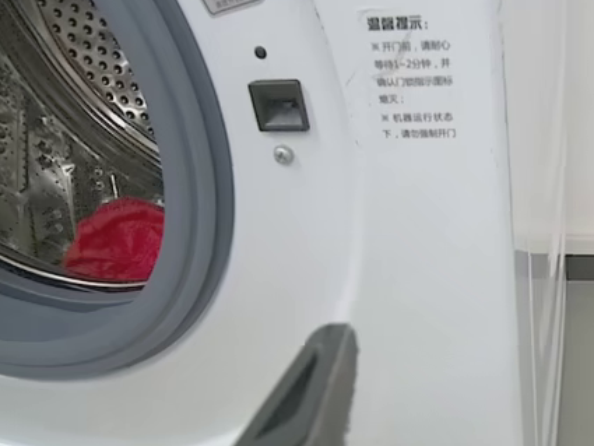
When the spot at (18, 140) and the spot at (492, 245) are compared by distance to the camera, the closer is the spot at (492, 245).
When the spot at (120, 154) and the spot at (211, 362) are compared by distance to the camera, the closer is the spot at (211, 362).
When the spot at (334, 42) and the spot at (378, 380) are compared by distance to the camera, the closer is the spot at (334, 42).
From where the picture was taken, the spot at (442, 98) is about 262 millimetres away.
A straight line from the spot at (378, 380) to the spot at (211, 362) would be 111 millimetres long.
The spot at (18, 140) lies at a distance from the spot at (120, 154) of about 95 millimetres.
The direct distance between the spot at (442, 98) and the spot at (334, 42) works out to 44 millimetres.
